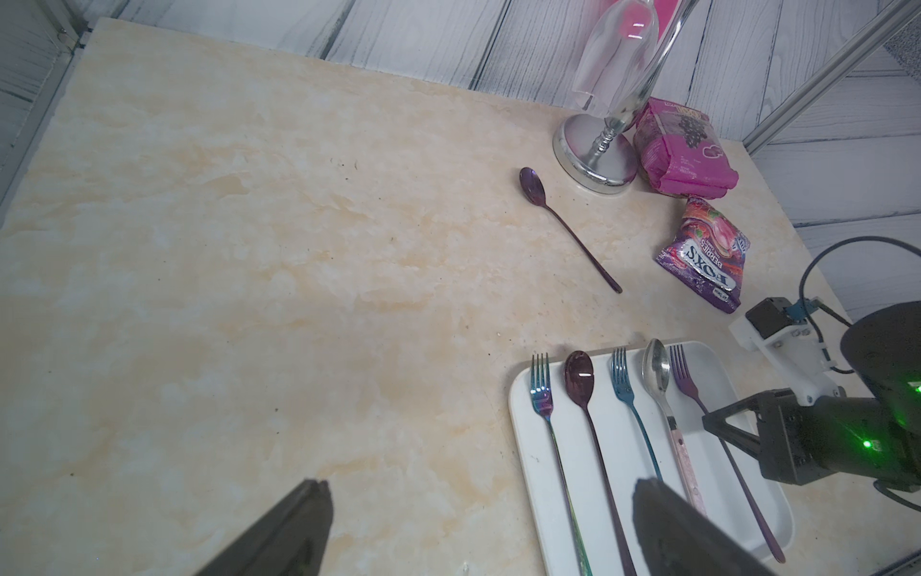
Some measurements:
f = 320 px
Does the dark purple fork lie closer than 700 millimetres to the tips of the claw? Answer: Yes
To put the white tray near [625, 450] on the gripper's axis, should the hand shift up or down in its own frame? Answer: Down
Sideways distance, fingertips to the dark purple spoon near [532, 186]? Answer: 88 millimetres to the right
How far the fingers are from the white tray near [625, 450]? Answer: 301 millimetres
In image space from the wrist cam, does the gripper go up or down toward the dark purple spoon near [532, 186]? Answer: Up
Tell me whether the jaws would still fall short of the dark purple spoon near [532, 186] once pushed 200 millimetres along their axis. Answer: Yes
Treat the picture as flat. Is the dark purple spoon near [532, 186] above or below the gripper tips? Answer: Above
